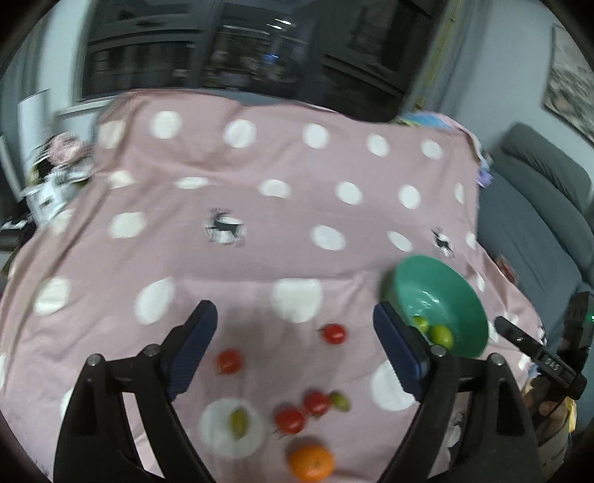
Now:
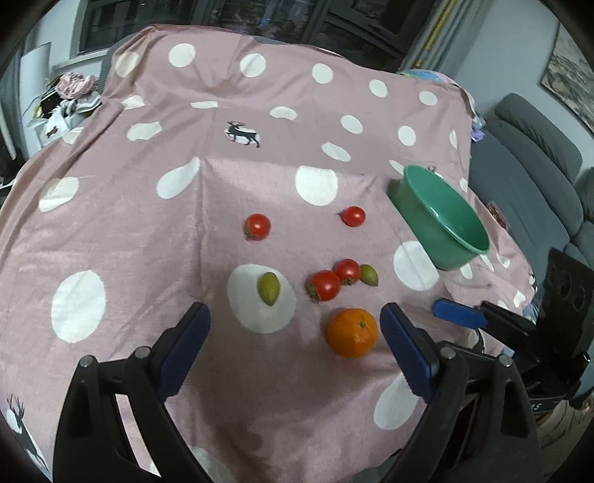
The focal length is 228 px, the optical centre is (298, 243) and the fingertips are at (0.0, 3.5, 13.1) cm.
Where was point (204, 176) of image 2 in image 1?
[178, 305]
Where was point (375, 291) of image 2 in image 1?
[346, 416]
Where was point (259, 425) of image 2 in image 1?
out of view
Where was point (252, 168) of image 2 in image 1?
[228, 289]
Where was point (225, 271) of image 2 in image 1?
[198, 407]
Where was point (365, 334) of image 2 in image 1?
[319, 470]
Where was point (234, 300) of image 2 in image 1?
[206, 434]
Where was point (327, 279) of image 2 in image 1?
[293, 419]
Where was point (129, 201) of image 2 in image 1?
[113, 320]
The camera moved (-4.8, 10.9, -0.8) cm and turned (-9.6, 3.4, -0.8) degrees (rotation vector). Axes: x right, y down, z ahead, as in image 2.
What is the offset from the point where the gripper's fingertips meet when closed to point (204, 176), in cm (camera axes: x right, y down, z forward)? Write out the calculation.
Match in image 1: (178, 305)
Lens distortion: too large to triangulate
Depth by eye ≈ 24.2 cm
Right of the camera ≈ -10.9 cm
Down from the camera ≈ -7.7 cm
Offset = (right, down, depth) - fingertips = (-10.9, -7.7, 24.2) - (0.0, 3.5, 13.1) = (-10.9, -11.2, 11.1) cm
Between the fingers? no
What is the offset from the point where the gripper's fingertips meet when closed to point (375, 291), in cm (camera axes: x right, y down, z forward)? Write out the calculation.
Match in image 1: (346, 416)
Lens distortion: too large to triangulate
Depth by eye ≈ 24.3 cm
Right of the camera ≈ 8.8 cm
Down from the camera ≈ 5.5 cm
Offset = (right, down, depth) - fingertips = (8.8, 5.5, 24.3) - (0.0, 3.5, 13.1) = (8.8, 2.0, 11.2) cm
Between the fingers? no
